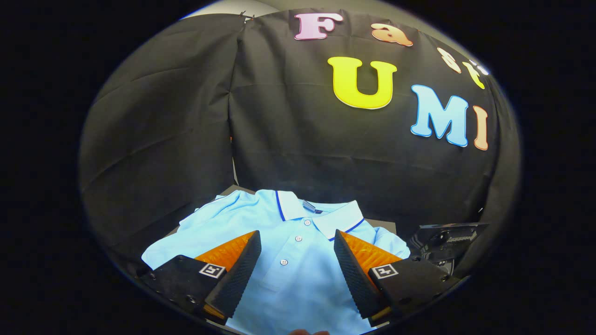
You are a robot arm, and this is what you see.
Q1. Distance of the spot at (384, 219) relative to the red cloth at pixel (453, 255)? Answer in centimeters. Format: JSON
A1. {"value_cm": null}

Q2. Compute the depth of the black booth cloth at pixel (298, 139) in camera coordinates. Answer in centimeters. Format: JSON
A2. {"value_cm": 70.6}

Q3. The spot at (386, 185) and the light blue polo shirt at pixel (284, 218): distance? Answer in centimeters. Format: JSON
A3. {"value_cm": 65.5}

